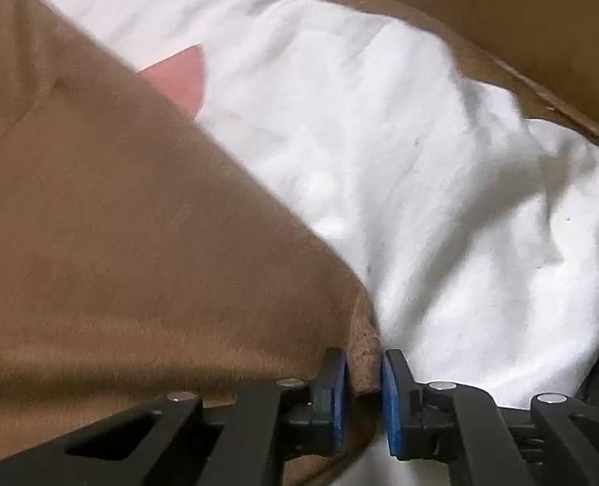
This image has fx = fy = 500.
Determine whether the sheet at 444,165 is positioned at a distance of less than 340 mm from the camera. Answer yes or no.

yes

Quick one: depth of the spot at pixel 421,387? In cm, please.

approx. 10.5 cm

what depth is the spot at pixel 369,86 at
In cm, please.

approx. 18.3 cm

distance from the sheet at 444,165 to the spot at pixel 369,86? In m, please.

approx. 0.042 m

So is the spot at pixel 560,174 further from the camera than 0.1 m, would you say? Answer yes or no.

yes

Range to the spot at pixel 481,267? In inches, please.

approx. 6.2 in

